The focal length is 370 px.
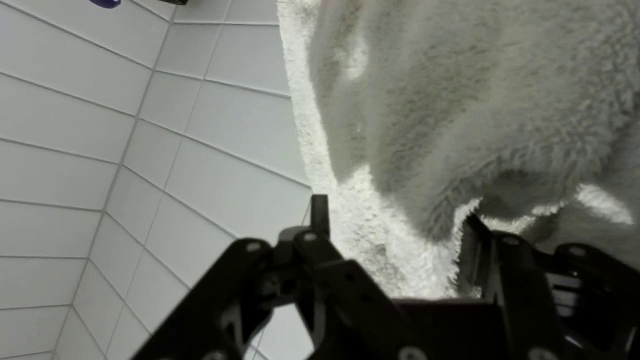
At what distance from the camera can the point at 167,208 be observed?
443mm

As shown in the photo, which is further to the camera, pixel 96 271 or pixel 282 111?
pixel 96 271

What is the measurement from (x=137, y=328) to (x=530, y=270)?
17.97 inches

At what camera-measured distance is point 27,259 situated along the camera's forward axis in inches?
18.89

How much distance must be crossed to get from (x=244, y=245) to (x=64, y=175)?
0.483m

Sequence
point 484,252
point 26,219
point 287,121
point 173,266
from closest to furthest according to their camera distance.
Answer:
point 484,252, point 287,121, point 173,266, point 26,219

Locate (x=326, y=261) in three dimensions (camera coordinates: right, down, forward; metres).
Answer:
(0.002, 0.023, 0.105)

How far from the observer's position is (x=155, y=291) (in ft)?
1.398

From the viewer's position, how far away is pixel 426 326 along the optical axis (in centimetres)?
8.7

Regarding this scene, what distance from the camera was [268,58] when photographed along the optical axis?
0.389 m

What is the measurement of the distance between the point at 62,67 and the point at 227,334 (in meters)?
0.497

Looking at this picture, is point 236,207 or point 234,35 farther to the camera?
point 234,35

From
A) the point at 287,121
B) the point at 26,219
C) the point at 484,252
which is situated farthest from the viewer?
the point at 26,219

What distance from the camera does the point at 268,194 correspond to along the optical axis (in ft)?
1.147

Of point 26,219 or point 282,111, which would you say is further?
point 26,219

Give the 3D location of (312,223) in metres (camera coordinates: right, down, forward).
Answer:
(-0.003, 0.016, 0.139)

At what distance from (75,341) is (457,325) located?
600mm

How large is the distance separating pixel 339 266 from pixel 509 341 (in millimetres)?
43

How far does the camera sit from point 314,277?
0.317 feet

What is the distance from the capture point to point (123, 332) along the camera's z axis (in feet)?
1.471

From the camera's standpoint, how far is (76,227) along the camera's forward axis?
1.678 ft

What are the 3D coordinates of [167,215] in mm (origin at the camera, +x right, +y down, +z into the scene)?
(-184, 42, 441)

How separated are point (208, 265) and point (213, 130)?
15.2cm
